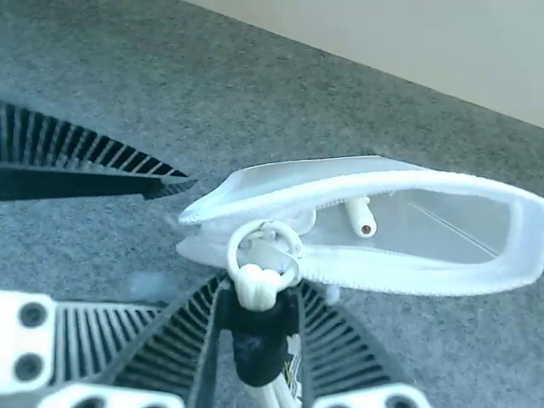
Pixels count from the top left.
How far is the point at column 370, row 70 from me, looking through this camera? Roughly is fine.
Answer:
Roughly 44 cm.
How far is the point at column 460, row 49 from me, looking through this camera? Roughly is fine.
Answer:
Roughly 38 cm.
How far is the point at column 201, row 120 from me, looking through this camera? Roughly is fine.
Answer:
Roughly 37 cm.
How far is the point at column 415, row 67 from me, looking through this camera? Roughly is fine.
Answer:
Roughly 42 cm.
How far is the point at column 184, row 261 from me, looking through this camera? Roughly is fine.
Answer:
Roughly 28 cm.
